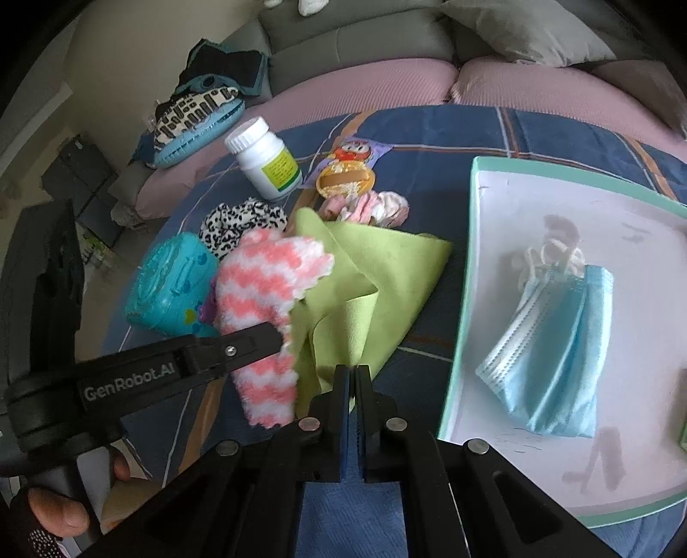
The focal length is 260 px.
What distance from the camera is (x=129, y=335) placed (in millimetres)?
275

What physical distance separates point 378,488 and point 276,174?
30.0 centimetres

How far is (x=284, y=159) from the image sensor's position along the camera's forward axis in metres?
0.258

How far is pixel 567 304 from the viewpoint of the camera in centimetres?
10.2

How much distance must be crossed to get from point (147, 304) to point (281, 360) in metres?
0.110

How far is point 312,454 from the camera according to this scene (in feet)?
0.228

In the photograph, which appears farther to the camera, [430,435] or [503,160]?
[503,160]

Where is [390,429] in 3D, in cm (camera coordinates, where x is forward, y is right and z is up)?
(7.4, 1.3, -3.9)

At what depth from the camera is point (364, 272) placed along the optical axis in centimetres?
15.2

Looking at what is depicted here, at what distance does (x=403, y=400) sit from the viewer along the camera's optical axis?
137 millimetres

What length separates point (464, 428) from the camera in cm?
11.7

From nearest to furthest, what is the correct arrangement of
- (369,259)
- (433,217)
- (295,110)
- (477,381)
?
1. (477,381)
2. (369,259)
3. (433,217)
4. (295,110)

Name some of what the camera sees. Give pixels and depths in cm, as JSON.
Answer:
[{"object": "lime-green cloth", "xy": [374, 275], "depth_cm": 15.1}, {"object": "pink scrunchie", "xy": [369, 206], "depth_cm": 16.3}, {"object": "leopard-print scrunchie", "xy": [241, 219], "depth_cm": 21.2}, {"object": "green-rimmed white tray", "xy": [468, 302], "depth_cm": 12.4}, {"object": "blue face mask", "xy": [554, 348], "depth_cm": 9.7}]

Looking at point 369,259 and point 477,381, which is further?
point 369,259

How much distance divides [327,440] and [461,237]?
160 millimetres

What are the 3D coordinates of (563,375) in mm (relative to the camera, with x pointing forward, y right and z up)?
(89, 101, -34)

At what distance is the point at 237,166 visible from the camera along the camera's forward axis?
1.270ft

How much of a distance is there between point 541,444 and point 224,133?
1.124 meters
